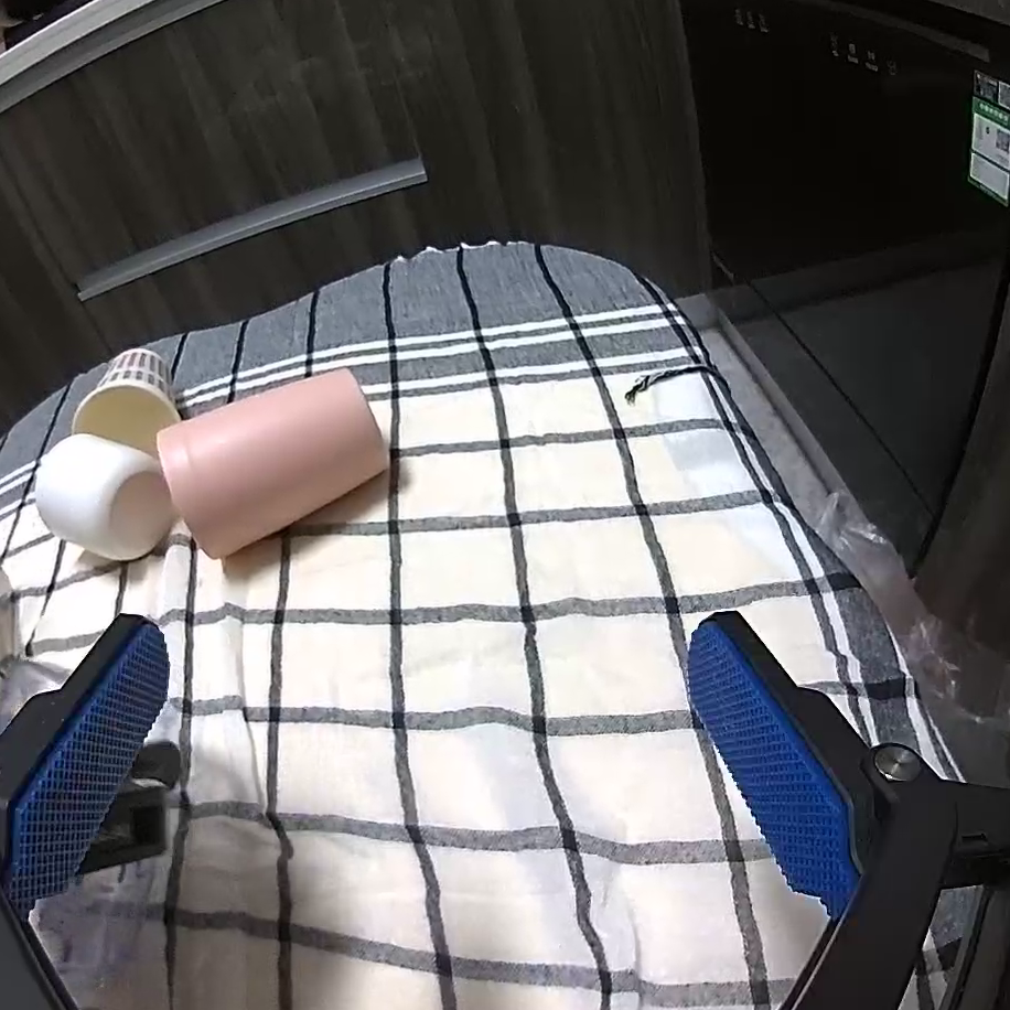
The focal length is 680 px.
Question: If this photo were cropped to just its right half, would most of the white cup at (100, 492) survive the crop?
Answer: no

Question: To reach the pink cup at (260, 462) from the image centre, should the gripper move away from or towards the image's right edge?
Answer: away from

Question: If the image were cropped to keep only x >= width / 2, would the pink cup at (260, 462) be cut out?
Answer: yes

